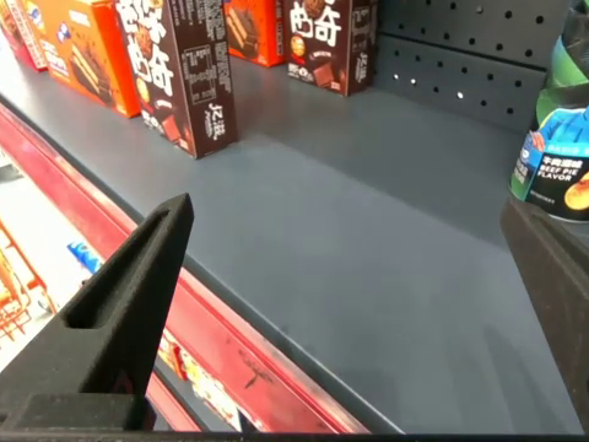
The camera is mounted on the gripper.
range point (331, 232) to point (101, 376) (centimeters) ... 19.0
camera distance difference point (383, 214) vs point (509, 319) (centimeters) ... 6.3
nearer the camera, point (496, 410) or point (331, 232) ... point (496, 410)
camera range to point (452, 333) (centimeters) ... 19.4
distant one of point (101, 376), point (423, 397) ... point (423, 397)
